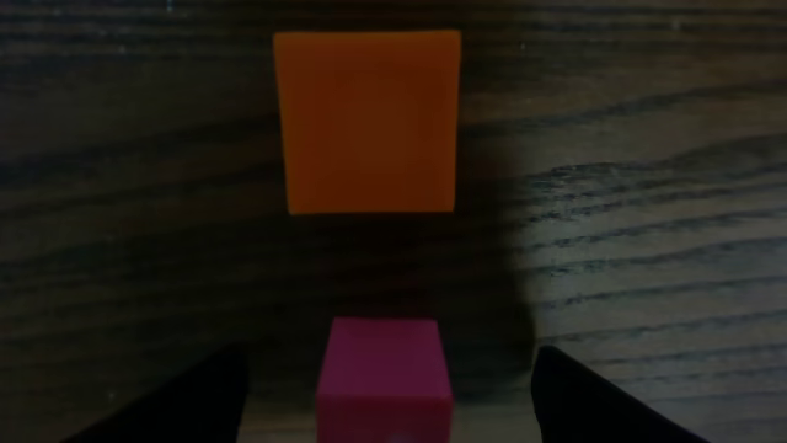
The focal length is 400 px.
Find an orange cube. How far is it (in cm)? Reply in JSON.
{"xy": [367, 119], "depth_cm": 5.7}
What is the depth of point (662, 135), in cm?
8.4
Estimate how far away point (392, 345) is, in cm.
8.8
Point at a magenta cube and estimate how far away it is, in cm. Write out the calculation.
Pixel: (383, 375)
Edge pixels: (319, 380), (449, 380)
Size in the image = 449 - 319 = 130 px
Physical size ≈ 2.5 cm
Distance = focal length · physical size / size in the image = 400 · 2.5 / 130 = 7.7 cm
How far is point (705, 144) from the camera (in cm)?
8.4
